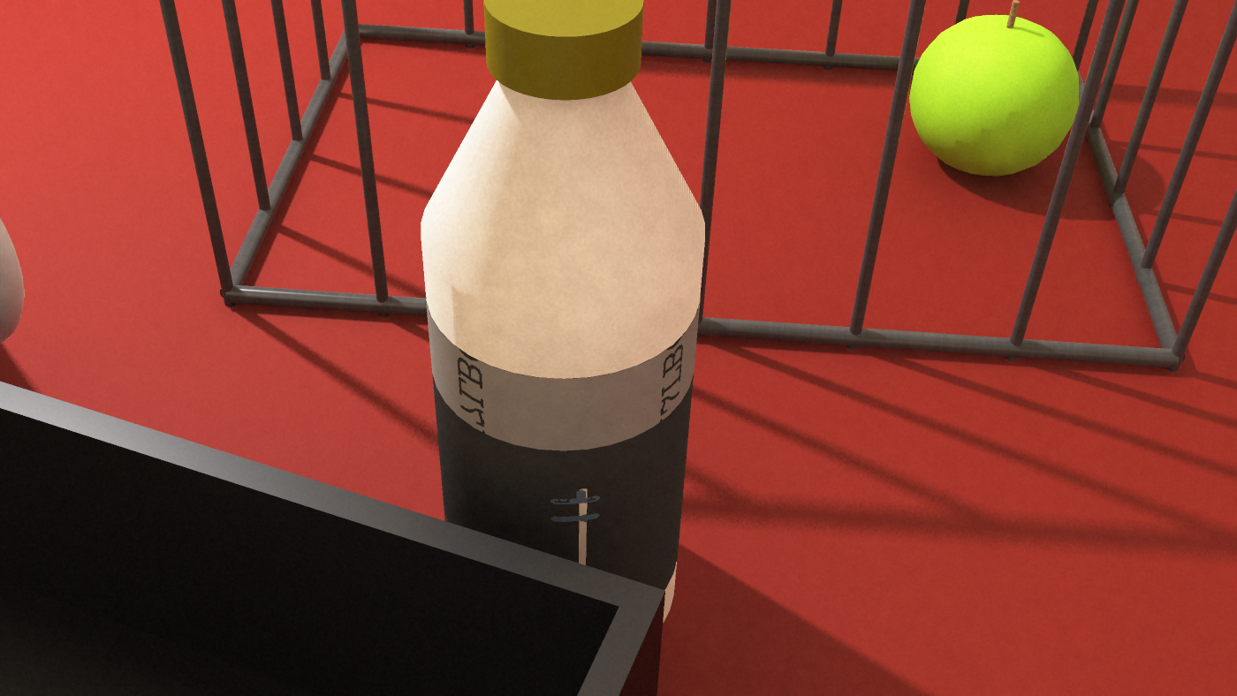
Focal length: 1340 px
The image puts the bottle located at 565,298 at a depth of 26.1 centimeters.
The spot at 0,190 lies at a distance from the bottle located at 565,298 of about 32.1 centimeters.
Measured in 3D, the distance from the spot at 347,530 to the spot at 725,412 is 16.2 centimeters.
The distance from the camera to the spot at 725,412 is 41.4 centimeters.
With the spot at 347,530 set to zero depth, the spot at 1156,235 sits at 17.4 centimeters.
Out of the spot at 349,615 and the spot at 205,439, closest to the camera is the spot at 349,615.
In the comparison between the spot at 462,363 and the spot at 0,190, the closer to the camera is the spot at 462,363.
